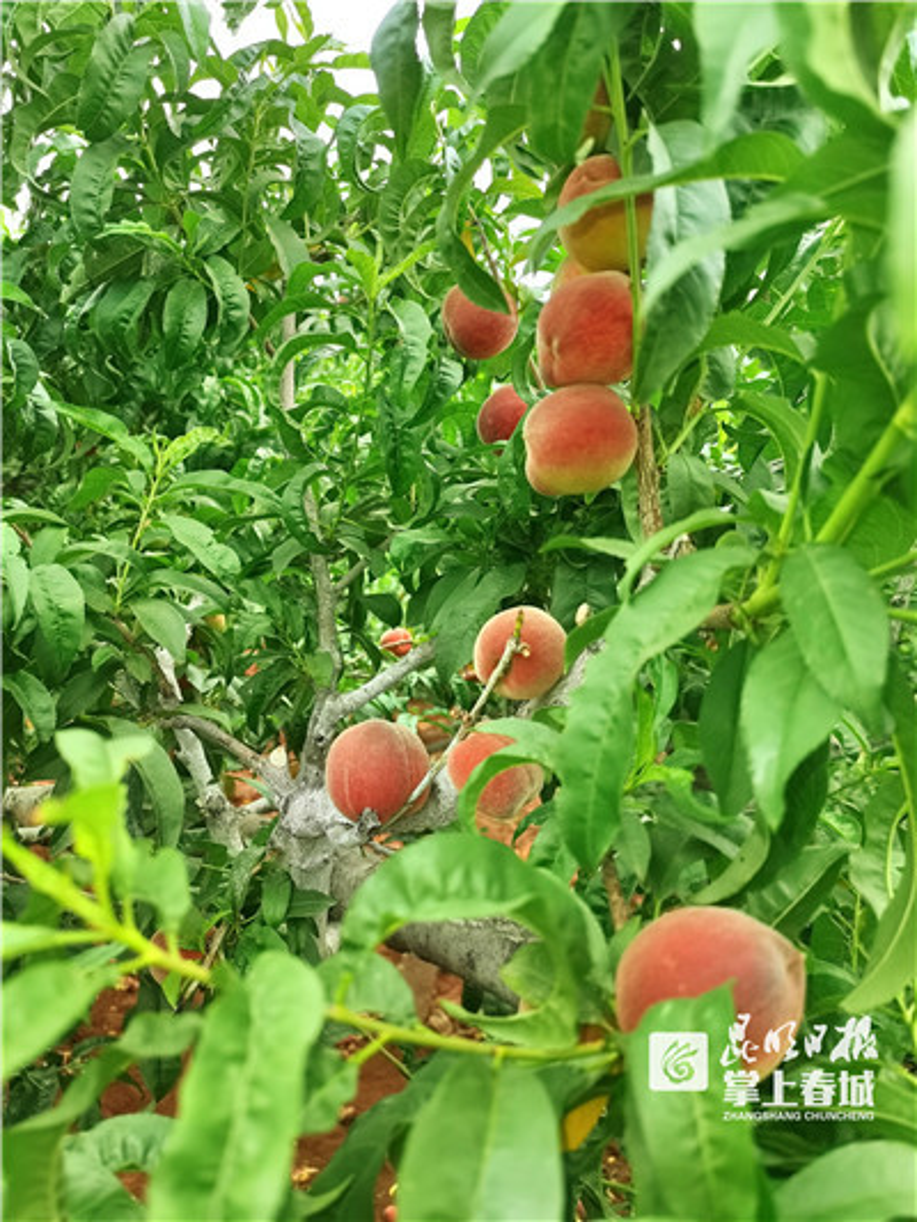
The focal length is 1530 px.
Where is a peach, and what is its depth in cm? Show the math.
Position in the image: (711, 966)
Edge pixels: (626, 948), (803, 1000)
Size in the image = √((803 - 626)² + (1000 - 948)²) = 184 px
Actual size ≈ 7.7 cm
Distance = focal length · actual size / size in the image = 1530 · 7.7 / 184 = 64.0 cm
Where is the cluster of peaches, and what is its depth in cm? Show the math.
Position in the image: (567, 347)
Edge pixels: (549, 494), (599, 154)
Size in the image = √((599 - 549)² + (494 - 154)²) = 344 px
Actual size ≈ 18.9 cm
Distance = focal length · actual size / size in the image = 1530 · 18.9 / 344 = 84.1 cm
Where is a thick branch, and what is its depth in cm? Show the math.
Position in the image: (234, 750)
Edge pixels: (163, 718), (292, 787)
Size in the image = √((292 - 163)² + (787 - 718)²) = 146 px
Actual size ≈ 10.5 cm
Distance = focal length · actual size / size in the image = 1530 · 10.5 / 146 = 110.0 cm
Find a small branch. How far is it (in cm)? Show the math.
Position in the image: (471, 718)
Edge pixels: (390, 826), (521, 613)
Size in the image = √((521 - 390)² + (826 - 613)²) = 250 px
Actual size ≈ 13.8 cm
Distance = focal length · actual size / size in the image = 1530 · 13.8 / 250 = 84.5 cm
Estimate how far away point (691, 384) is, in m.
0.841
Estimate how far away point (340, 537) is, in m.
1.095
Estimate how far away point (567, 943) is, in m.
0.614
